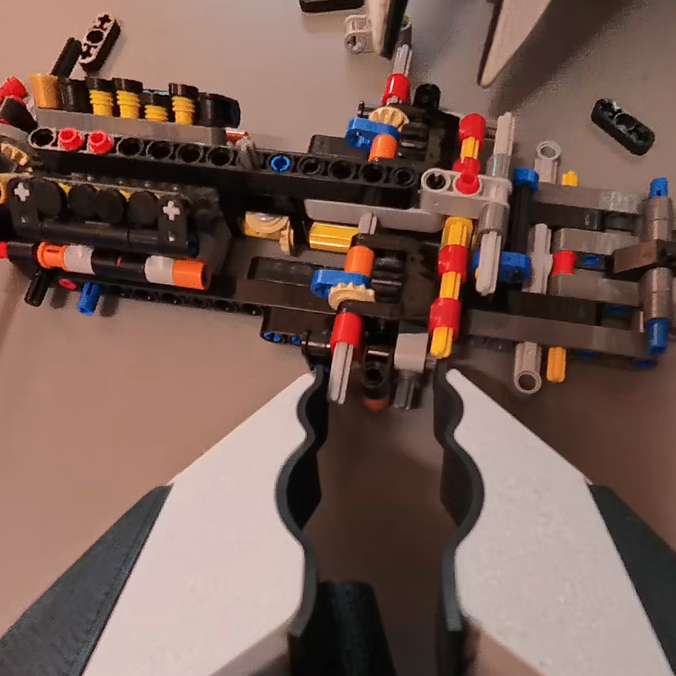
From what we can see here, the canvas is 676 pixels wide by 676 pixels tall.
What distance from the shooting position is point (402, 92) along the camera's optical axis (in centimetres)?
17.4

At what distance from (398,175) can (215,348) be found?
0.237ft

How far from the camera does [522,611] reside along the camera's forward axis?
0.065 m

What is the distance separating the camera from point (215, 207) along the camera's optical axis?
0.157 m

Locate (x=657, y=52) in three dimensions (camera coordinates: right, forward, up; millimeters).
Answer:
(113, 204, 98)

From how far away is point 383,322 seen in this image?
0.470 feet

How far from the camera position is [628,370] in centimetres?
15.6

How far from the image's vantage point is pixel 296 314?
159 millimetres

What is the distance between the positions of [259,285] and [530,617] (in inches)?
4.80

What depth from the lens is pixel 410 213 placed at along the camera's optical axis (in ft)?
0.492

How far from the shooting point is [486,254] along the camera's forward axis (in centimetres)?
13.9

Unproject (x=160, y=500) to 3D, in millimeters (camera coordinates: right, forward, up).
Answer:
(-29, 90, -27)

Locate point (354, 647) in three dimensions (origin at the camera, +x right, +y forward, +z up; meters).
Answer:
(0.004, 0.129, -0.079)

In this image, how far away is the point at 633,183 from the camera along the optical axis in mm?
183
